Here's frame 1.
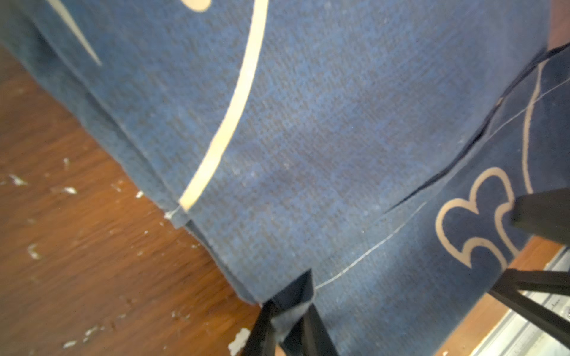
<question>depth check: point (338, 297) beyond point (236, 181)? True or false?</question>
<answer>True.</answer>
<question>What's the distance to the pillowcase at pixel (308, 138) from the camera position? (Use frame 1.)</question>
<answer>Approx. 81 mm.</answer>
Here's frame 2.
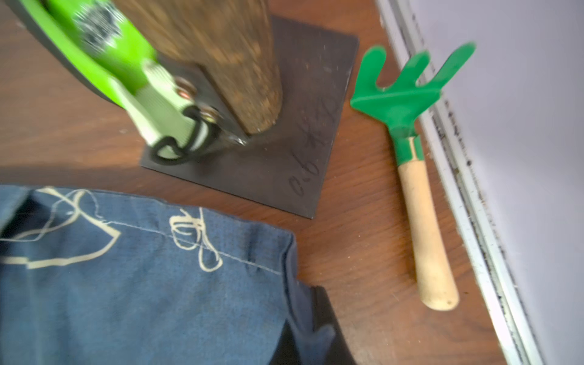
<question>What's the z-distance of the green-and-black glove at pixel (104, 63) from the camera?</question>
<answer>Approx. 154 mm.</answer>
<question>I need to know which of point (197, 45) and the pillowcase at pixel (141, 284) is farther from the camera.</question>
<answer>The pillowcase at pixel (141, 284).</answer>
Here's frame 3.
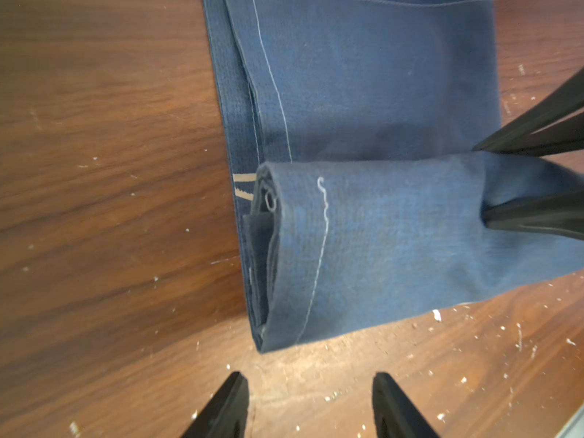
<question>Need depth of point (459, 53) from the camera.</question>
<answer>Approx. 205 mm.</answer>
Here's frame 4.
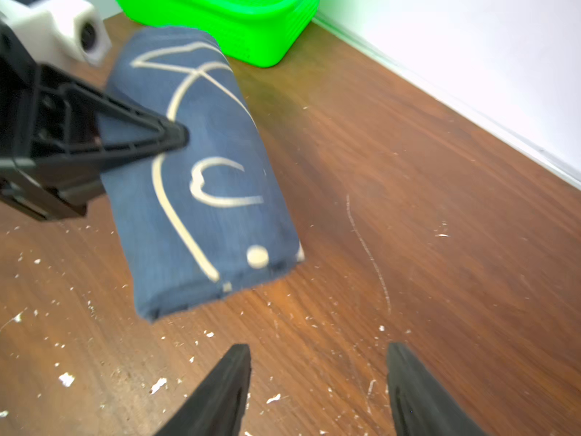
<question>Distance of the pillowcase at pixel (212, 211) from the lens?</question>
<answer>Approx. 160 mm.</answer>
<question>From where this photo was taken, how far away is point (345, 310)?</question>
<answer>Approx. 261 mm.</answer>
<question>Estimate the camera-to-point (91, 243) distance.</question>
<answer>Approx. 295 mm.</answer>
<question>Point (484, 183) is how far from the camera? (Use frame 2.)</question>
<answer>Approx. 165 mm.</answer>
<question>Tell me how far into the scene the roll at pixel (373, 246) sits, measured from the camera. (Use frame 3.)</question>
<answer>Approx. 107 mm.</answer>
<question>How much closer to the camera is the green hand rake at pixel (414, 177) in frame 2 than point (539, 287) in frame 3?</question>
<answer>95 mm.</answer>
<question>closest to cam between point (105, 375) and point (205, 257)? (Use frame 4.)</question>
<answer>Point (205, 257).</answer>
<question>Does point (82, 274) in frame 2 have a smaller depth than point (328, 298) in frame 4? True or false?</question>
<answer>True.</answer>
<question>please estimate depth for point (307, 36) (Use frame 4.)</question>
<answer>Approx. 464 mm.</answer>
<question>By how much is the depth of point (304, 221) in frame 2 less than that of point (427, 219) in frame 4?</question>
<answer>147 mm.</answer>
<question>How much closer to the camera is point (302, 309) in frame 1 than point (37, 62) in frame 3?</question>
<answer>44 mm.</answer>
